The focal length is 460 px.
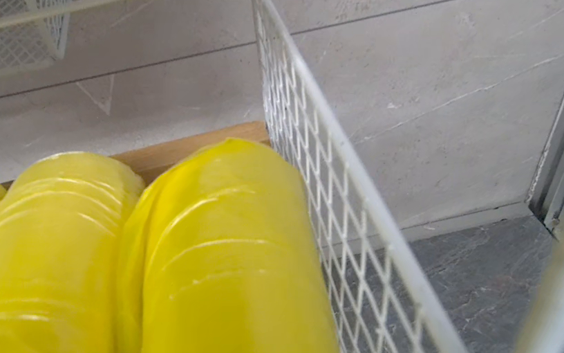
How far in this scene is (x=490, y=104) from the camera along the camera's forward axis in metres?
0.465

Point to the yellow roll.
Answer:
(233, 315)

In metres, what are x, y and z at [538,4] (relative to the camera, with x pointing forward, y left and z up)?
(0.421, -0.216, 0.133)

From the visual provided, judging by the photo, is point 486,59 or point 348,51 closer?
point 348,51

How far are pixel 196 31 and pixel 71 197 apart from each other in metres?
0.248

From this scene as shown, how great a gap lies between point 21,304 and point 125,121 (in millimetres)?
299

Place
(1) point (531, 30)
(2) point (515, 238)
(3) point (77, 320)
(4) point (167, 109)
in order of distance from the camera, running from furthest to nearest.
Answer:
(2) point (515, 238)
(1) point (531, 30)
(4) point (167, 109)
(3) point (77, 320)

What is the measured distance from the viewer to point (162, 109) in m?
0.396

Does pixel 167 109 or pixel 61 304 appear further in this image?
pixel 167 109

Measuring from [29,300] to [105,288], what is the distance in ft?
0.066

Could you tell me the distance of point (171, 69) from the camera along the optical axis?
383 mm

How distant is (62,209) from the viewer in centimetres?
14.6

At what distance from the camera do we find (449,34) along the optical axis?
0.416 metres

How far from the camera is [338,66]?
0.407 m

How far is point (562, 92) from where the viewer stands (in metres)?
0.474

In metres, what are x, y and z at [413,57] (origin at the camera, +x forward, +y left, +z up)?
(0.420, -0.112, 0.093)

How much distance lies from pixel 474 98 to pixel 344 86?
0.435 ft

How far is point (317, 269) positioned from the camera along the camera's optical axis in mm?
108
